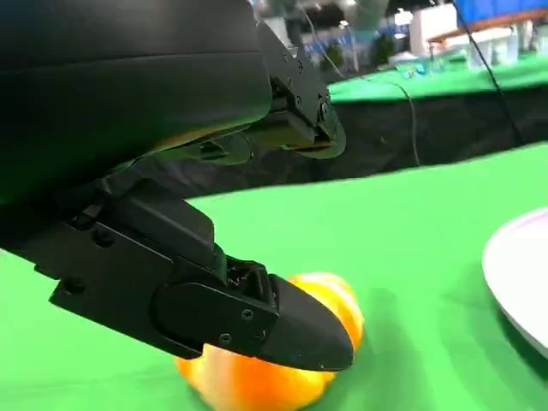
Q1. What's the straight distance from pixel (431, 337) over to pixel (88, 333)? [cm]
A1. about 25.6 cm

Q2. Work out how far pixel (527, 289) is from the camera's viewpoint. [cm]
A2. about 19.6 cm

Q3. Compared with pixel (228, 207), is pixel (306, 388) closer to the camera? (Y/N)
A3. Y

Q4. Estimate the distance between the camera and pixel (522, 349). [cm]
A4. about 17.2 cm

